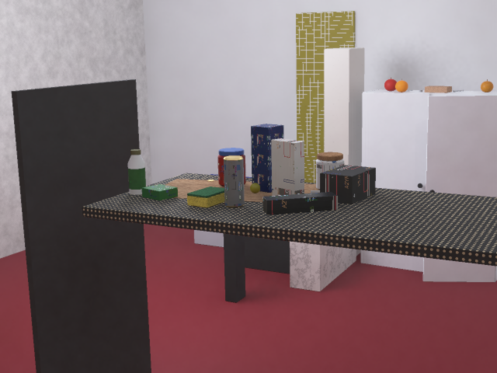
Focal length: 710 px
the can near <234, 181> → the box near <159, 192> length: 0.24 meters.
camera-to-box near <159, 192> distance: 1.99 meters.
nearer of the spot at pixel <334, 353> and the can near <234, 181>: The can near <234, 181>.
the spot at pixel <495, 177> distance from viewpoint: 3.62 meters.
the spot at pixel <258, 179> camera range: 2.08 meters.
lens-to-spot at pixel <207, 207> distance: 1.90 meters.
